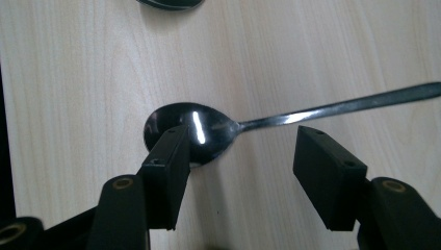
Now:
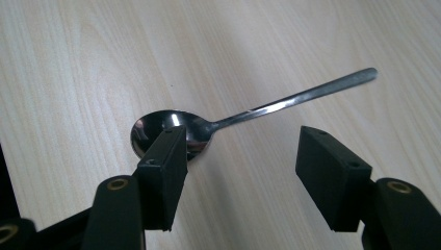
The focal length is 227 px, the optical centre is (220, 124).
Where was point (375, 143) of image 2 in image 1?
out of view
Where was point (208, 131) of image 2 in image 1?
moved
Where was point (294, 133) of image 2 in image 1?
out of view
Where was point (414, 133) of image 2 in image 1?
out of view
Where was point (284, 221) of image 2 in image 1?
out of view
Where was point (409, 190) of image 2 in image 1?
on the gripper
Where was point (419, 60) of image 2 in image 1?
out of view
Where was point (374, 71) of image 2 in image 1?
out of view
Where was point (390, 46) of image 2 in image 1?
out of view
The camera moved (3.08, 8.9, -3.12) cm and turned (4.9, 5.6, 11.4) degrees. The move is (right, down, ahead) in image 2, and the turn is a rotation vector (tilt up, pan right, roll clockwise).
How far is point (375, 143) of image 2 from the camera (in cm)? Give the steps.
Match in image 1: out of view, so can't triangulate
Depth ≈ 16.5 cm
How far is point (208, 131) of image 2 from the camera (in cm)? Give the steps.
Match in image 1: it moved, so can't triangulate
Depth ≈ 15.1 cm
